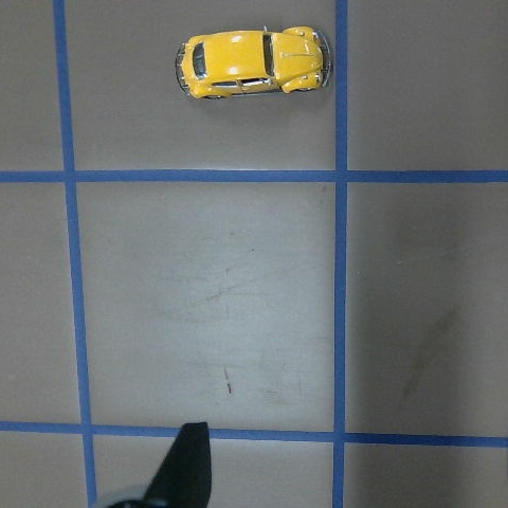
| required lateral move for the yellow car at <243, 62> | Left. |
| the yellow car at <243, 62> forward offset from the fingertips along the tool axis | 238 millimetres. |
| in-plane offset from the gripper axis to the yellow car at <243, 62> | Left: 70 millimetres; up: 183 millimetres. |
